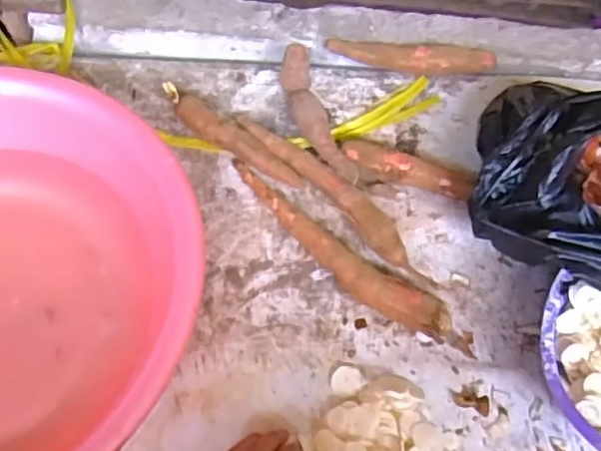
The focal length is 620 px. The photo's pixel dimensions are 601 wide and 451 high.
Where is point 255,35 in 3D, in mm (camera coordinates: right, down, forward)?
(-56, -234, 767)

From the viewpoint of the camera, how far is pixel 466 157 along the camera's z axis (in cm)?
69.8

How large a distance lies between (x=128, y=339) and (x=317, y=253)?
0.193 meters

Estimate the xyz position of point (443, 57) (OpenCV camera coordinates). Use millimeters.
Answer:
(169, -198, 733)

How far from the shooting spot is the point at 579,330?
0.553m

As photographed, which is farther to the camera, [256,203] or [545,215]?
[256,203]

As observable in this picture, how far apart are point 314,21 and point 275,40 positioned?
57 mm

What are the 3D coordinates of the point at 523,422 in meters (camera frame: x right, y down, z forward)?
(0.196, 0.174, 0.548)

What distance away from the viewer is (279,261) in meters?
0.623

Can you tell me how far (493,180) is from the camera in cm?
56.5

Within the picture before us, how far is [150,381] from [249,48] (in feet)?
1.552

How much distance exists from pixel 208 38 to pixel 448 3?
1098 millimetres

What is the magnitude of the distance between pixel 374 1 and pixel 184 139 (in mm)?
1146

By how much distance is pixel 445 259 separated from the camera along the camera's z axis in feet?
2.066

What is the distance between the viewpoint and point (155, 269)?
57.0 centimetres

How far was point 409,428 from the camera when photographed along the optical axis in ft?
1.708

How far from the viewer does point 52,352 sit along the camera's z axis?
0.559 m

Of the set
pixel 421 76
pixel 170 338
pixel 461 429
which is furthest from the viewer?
pixel 421 76

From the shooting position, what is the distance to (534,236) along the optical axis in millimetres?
567

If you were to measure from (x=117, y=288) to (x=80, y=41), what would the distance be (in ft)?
1.194

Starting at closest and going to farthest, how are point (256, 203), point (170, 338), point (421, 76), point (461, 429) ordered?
point (170, 338)
point (461, 429)
point (256, 203)
point (421, 76)

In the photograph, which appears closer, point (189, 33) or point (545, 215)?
point (545, 215)
